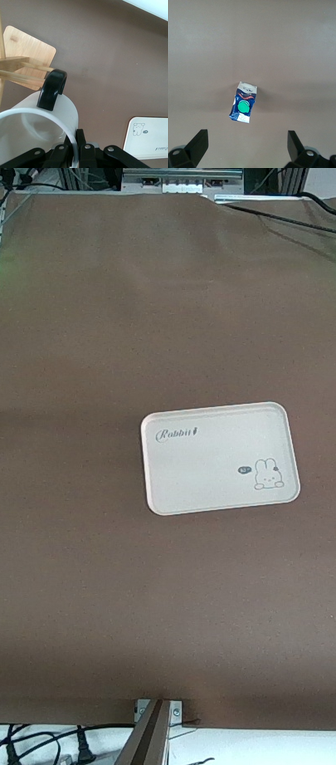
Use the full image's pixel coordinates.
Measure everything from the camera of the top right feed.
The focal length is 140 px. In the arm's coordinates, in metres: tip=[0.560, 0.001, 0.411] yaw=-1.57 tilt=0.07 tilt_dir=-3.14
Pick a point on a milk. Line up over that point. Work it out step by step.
Milk: at (243, 102)
Spot straight below the gripper: (254, 80)
Offset right in the image ≈ -0.029 m
Offset up in the image ≈ -0.032 m
Image right, in the arm's axes = (cos(yaw), sin(yaw)) = (cos(-1.57), sin(-1.57)) = (0.001, -1.000)
Image up, in the arm's axes = (-sin(yaw), cos(yaw)) = (1.000, 0.001)
Move = offset right · image right + offset up · image up = -0.029 · (0.001, -1.000) + (-0.032) · (1.000, 0.001) = (-0.032, 0.029) m
Goal = tip + move = (0.560, 0.001) + (-0.032, 0.029) = (0.528, 0.030) m
Length of the move = √((-0.032)² + 0.029²) = 0.043 m
Lined up before moving (within 0.02 m)? 0.043 ≥ 0.02, so no
